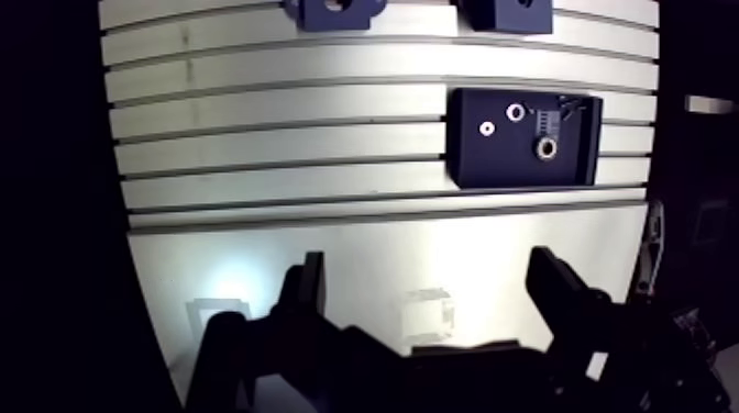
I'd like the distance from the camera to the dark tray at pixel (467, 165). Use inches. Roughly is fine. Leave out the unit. 21
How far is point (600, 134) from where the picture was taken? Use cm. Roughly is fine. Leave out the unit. 53
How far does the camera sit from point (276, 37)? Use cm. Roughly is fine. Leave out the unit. 47
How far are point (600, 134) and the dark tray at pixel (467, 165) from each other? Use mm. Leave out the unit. 219
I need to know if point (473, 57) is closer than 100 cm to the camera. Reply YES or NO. YES.
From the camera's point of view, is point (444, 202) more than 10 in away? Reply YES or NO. YES.
